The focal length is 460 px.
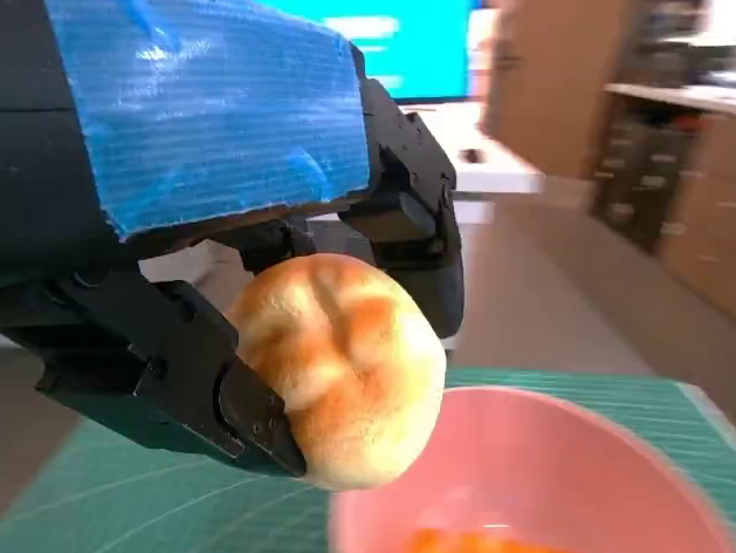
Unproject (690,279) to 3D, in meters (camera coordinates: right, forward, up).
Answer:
(1.566, 2.203, -0.014)

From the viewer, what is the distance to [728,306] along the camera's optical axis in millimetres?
1988

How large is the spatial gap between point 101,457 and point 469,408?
0.967ft

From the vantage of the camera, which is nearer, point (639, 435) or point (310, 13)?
point (639, 435)

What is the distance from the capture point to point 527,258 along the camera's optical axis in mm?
2541

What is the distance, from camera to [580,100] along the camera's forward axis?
322.8 centimetres

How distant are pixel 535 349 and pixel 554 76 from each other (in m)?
2.389

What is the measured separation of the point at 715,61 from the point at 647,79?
0.405 metres

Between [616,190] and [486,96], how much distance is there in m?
1.267

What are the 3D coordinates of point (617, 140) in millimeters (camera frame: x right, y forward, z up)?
(1599, 2923, 875)

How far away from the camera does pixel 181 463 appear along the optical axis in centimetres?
36.5

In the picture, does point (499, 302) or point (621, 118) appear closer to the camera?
point (499, 302)

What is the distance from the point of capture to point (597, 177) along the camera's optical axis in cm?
311.8

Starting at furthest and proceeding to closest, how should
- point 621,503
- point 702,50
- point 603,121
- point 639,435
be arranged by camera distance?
point 603,121, point 702,50, point 639,435, point 621,503

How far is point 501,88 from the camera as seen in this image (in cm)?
349.5

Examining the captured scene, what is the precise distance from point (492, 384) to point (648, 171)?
8.899ft

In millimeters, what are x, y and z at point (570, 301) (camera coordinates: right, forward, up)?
(935, 2112, -116)

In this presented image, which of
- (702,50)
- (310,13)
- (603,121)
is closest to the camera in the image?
(310,13)

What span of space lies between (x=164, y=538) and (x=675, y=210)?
8.816ft

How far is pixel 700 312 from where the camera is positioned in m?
2.060

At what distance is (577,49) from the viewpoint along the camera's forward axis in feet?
10.339

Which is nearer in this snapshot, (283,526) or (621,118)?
(283,526)

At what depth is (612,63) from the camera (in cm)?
306.3
